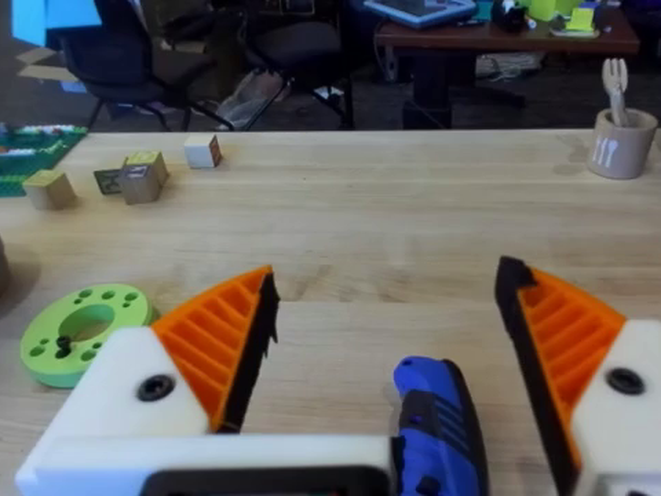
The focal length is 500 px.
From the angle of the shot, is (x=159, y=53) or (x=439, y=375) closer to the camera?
(x=439, y=375)

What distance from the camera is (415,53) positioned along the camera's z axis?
137.6cm

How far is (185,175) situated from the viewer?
0.597 meters

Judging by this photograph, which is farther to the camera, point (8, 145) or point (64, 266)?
point (8, 145)

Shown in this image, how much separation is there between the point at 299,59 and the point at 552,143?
2011mm

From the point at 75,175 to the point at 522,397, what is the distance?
549mm

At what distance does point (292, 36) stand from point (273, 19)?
0.231 m

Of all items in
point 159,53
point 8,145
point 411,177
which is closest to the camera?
point 411,177

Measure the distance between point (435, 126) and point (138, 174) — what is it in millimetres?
1195

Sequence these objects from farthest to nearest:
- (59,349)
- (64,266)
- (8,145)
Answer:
1. (8,145)
2. (64,266)
3. (59,349)

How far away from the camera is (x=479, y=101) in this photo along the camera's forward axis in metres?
2.733

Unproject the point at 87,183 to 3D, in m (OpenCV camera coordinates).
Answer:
(-0.274, -0.073, 0.599)

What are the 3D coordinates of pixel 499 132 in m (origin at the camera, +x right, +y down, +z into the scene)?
(0.213, -0.145, 0.616)

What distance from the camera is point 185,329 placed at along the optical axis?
0.490ft

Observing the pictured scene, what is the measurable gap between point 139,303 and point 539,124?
2474 mm

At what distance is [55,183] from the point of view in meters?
0.552

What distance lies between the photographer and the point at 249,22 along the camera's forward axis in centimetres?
241.8

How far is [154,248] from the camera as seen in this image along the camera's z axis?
49.0 cm

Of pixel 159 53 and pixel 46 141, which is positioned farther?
pixel 159 53

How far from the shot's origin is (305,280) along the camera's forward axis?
436 millimetres

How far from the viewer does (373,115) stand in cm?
279.0

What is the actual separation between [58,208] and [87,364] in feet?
0.865

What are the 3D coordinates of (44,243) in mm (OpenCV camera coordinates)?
(-273, -5, 513)
